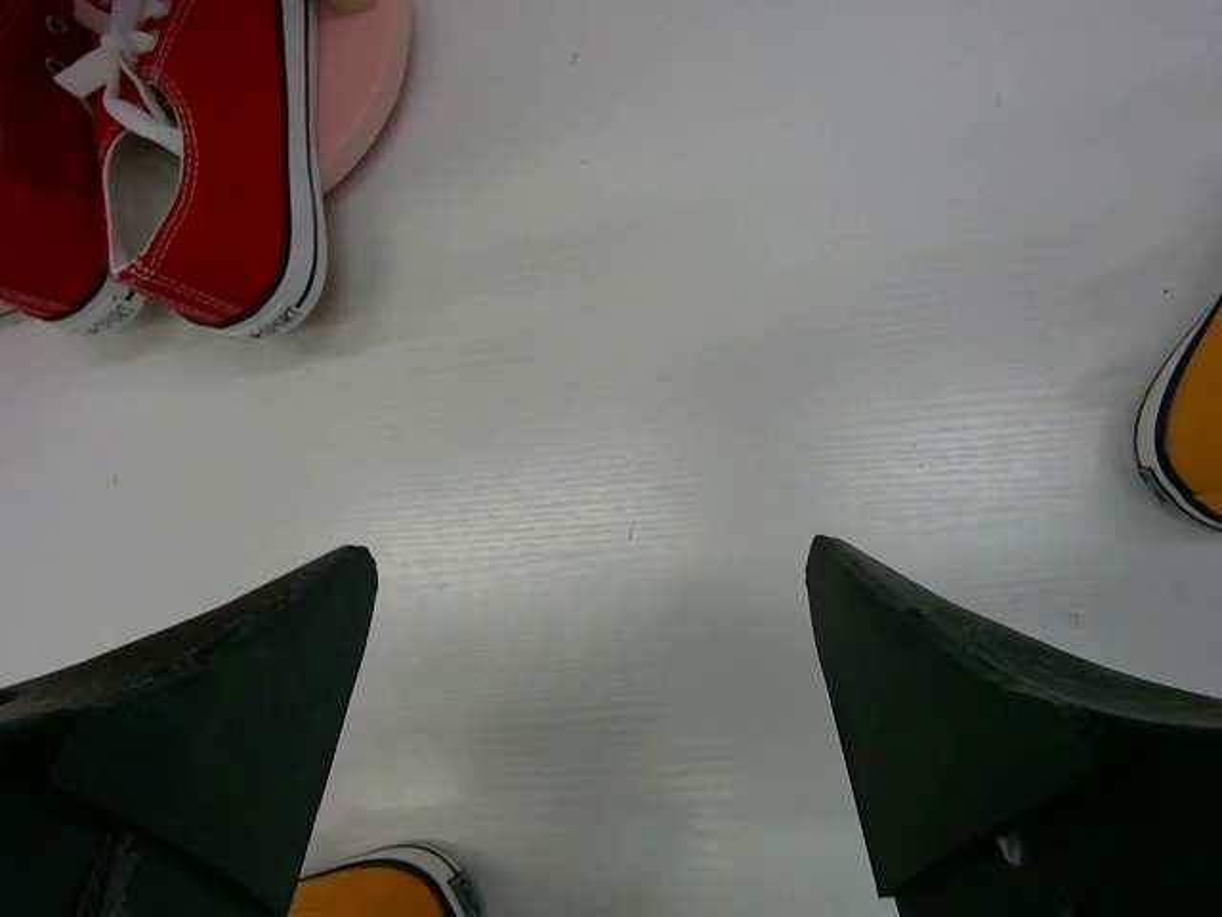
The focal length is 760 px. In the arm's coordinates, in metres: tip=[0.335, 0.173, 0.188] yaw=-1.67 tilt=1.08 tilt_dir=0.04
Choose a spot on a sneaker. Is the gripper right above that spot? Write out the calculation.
Sneaker: at (201, 85)
Spot straight below the gripper: (705, 583)
Offset right in the image: about -0.168 m
Offset up in the image: about 0.186 m
Image right, in the arm's axes = (cos(yaw), sin(yaw)) = (cos(-1.67), sin(-1.67)) = (-0.099, -0.995)
Image up, in the arm's axes = (-sin(yaw), cos(yaw)) = (0.995, -0.099)
Move = offset right * image right + offset up * image up = -0.168 * (-0.099, -0.995) + 0.186 * (0.995, -0.099) = (0.202, 0.149) m
Target = tip + move = (0.335, 0.173) + (0.202, 0.149) = (0.537, 0.322) m
Length of the move = sqrt(0.202^2 + 0.149^2) = 0.251 m
Lined up (within 0.02 m)? 0.251 >= 0.02, so no
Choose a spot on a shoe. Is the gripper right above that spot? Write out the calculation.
Shoe: at (413, 879)
Spot straight below the gripper: (705, 583)
Offset right in the image: about -0.113 m
Offset up in the image: about -0.110 m
Image right, in the arm's axes = (cos(yaw), sin(yaw)) = (cos(-1.67), sin(-1.67)) = (-0.099, -0.995)
Image up, in the arm's axes = (-sin(yaw), cos(yaw)) = (0.995, -0.099)
Move = offset right * image right + offset up * image up = -0.113 * (-0.099, -0.995) + (-0.110) * (0.995, -0.099) = (-0.098, 0.123) m
Target = tip + move = (0.335, 0.173) + (-0.098, 0.123) = (0.237, 0.296) m
Length of the move = sqrt((-0.098)^2 + 0.123^2) = 0.157 m
Lined up (within 0.02 m)? 0.157 >= 0.02, so no
